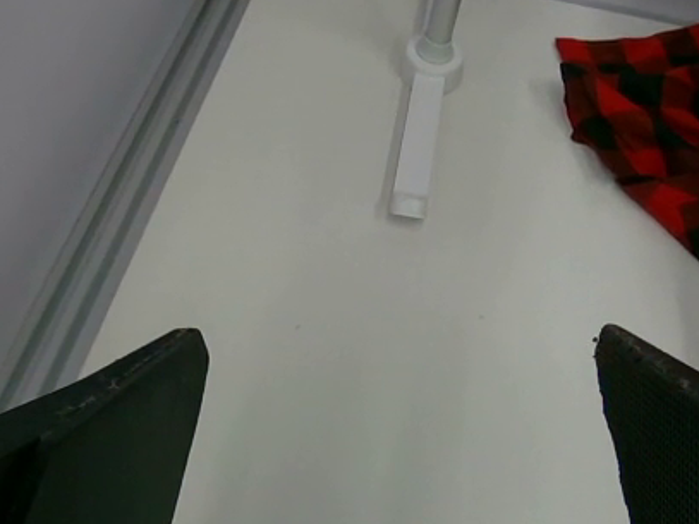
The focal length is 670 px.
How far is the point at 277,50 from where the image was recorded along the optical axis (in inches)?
25.43

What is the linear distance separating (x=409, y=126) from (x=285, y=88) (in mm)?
126

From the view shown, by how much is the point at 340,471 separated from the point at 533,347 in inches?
6.63

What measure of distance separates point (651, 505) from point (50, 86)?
49.1cm

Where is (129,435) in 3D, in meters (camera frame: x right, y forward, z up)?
(-0.036, 0.113, -0.029)

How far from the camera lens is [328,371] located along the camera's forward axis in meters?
0.48

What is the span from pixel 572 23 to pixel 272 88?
328 mm

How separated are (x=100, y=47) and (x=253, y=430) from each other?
1.078 feet

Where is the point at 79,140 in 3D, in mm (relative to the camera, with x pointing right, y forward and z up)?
(-214, 546, 97)

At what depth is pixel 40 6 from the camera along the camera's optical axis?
17.98 inches

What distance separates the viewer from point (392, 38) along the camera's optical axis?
66.3 cm

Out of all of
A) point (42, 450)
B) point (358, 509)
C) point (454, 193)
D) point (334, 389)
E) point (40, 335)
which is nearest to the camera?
point (42, 450)

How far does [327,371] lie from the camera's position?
47.9 centimetres

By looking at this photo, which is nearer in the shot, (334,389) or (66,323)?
(334,389)

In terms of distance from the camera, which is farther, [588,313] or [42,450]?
[588,313]

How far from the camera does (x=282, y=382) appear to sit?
47.4cm

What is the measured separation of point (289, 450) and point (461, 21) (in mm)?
468

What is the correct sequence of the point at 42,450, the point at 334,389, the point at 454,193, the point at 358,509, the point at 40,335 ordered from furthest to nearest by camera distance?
the point at 454,193 → the point at 40,335 → the point at 334,389 → the point at 358,509 → the point at 42,450

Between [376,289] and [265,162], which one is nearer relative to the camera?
[376,289]

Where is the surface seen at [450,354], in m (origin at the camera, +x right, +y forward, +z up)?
(0.075, 0.488, -0.068)

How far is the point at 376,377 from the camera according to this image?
47.8cm

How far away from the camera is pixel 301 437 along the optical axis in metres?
0.45

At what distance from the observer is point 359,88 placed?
0.62 metres
